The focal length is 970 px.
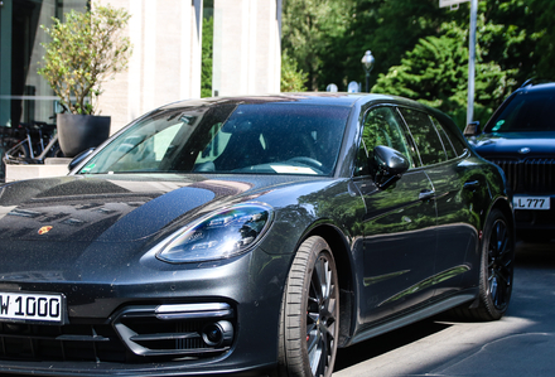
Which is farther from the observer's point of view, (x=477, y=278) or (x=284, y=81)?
(x=284, y=81)

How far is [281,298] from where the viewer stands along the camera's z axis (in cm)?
411

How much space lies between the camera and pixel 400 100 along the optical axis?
20.0 ft

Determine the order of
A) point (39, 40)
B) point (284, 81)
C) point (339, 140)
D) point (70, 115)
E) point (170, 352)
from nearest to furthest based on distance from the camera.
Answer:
1. point (170, 352)
2. point (339, 140)
3. point (70, 115)
4. point (39, 40)
5. point (284, 81)

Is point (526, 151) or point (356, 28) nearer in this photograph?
point (526, 151)

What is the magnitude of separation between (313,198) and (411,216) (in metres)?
1.07

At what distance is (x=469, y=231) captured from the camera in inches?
249

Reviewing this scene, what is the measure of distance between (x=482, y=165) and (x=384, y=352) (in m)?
1.86

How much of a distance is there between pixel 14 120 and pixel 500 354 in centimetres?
1791

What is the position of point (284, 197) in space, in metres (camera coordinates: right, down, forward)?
(0.03, 0.04, 4.37)

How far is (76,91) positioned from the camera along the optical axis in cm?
1680

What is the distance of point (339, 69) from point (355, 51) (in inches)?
139

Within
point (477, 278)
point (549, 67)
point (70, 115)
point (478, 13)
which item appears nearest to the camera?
point (477, 278)

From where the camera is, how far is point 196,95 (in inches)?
889

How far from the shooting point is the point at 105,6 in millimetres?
17278

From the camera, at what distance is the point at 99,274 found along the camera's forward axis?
12.6 feet

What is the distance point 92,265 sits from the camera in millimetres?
3896

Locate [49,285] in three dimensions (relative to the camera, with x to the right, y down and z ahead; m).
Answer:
(-0.91, 0.39, 3.85)

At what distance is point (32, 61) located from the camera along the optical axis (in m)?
22.2

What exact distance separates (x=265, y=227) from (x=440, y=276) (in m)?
2.05

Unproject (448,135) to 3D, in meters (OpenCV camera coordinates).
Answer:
(1.16, -0.36, 6.66)

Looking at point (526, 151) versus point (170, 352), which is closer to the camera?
point (170, 352)

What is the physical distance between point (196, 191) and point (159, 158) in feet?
3.17
